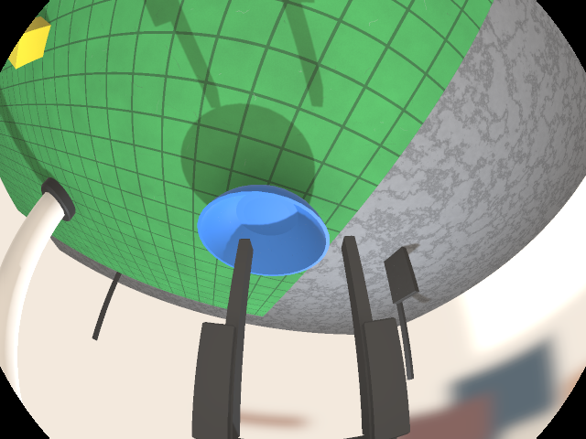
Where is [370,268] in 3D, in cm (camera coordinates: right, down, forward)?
(82.2, 52.1, 202.0)

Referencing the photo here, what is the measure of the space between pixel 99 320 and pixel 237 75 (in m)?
2.307

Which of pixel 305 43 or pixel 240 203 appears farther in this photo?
pixel 240 203

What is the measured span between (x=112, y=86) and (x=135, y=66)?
0.110 feet

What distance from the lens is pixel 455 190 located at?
121.8 cm

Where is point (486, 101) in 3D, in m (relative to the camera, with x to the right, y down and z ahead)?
(1.198, -0.728, 0.694)

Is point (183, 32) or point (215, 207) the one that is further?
point (215, 207)

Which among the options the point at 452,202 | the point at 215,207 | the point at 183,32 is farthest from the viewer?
the point at 452,202

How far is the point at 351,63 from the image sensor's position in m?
0.100

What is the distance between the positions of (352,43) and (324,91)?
0.039 metres

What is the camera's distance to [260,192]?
0.132 meters

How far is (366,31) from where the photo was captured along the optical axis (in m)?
0.082

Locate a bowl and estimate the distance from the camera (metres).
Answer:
(267, 229), 0.212 metres

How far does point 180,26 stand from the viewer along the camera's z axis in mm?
76

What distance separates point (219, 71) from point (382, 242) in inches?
71.94

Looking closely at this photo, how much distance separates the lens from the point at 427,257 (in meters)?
1.874

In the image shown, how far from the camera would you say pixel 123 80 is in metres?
0.096

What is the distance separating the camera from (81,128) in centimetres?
11.7
